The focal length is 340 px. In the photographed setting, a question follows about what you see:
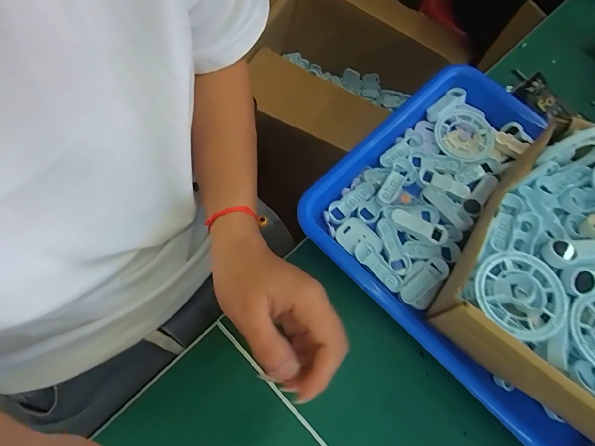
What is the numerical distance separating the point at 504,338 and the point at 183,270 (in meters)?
0.269

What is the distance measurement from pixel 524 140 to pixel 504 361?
0.220 m

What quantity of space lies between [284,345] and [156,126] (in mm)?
163

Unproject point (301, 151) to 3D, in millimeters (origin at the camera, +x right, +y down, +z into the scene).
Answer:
(5, -108, 513)

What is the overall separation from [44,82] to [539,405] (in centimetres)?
38.6

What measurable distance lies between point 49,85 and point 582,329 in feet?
1.133

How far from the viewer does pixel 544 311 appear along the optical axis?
22.1 cm

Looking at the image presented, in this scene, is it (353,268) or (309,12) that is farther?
(309,12)

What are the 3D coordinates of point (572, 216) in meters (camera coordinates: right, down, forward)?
(0.210, -0.005, 0.259)

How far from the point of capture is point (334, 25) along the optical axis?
0.741 metres

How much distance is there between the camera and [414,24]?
0.740m

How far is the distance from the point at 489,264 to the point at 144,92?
0.248 m

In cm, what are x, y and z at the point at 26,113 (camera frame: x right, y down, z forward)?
(-14.1, -5.7, 17.7)

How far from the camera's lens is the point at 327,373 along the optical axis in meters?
0.210

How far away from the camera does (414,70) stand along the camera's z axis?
73.4 centimetres

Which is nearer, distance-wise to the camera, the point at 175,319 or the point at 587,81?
the point at 175,319

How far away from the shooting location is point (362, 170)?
1.039ft

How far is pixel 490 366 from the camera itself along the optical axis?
25.2 centimetres

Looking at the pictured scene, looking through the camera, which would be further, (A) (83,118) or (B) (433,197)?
(B) (433,197)

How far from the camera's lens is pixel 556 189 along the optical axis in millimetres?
264

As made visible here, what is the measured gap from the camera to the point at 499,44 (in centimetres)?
66.4

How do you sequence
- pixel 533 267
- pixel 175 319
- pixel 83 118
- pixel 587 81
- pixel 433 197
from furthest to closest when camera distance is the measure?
1. pixel 587 81
2. pixel 175 319
3. pixel 433 197
4. pixel 533 267
5. pixel 83 118

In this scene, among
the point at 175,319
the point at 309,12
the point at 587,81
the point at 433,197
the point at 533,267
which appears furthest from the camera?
the point at 309,12
